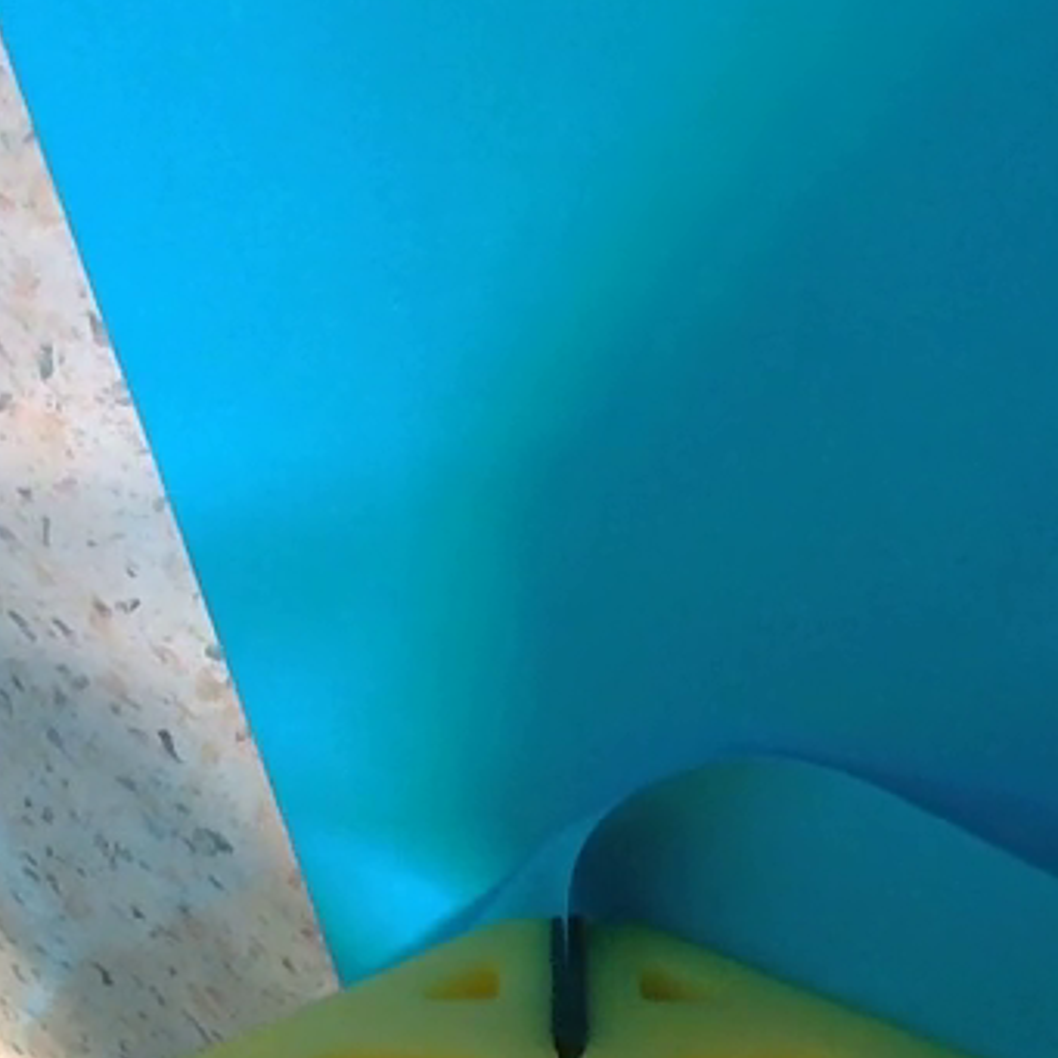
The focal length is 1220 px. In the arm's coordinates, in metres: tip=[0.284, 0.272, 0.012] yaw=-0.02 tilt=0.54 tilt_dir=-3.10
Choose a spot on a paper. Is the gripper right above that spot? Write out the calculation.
Paper: pixel (798, 243)
Spot straight below the gripper: (598, 947)
Gap right in the image ≈ 0.012 m
Gap up in the image ≈ 0.057 m
Image right, in the arm's axes = (cos(yaw), sin(yaw)) = (cos(-0.02), sin(-0.02)) = (1.000, -0.020)
Image up, in the arm's axes = (-sin(yaw), cos(yaw)) = (0.020, 1.000)
Move = gap right * image right + gap up * image up = 0.012 * (1.000, -0.020) + 0.057 * (0.020, 1.000) = (0.013, 0.057) m
Goal = tip + move = (0.284, 0.272) + (0.013, 0.057) = (0.297, 0.329) m
Distance to move = sqrt(0.013^2 + 0.057^2) = 0.058 m
Lined up (within 0.02 m)? 0.058 >= 0.02, so no
